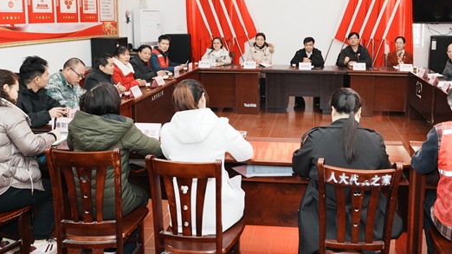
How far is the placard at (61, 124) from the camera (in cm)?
342.0
